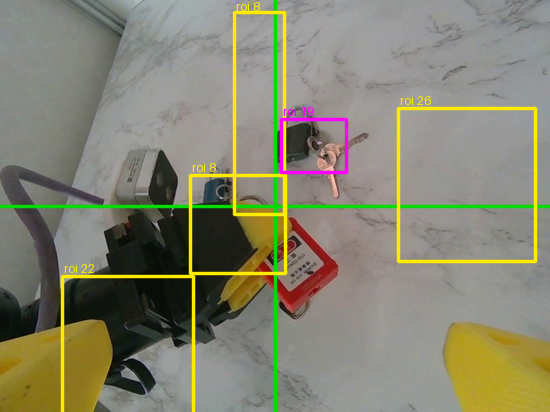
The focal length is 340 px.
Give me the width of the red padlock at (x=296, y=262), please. 3.9 centimeters.
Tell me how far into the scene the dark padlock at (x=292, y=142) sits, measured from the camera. 27.8 centimeters.
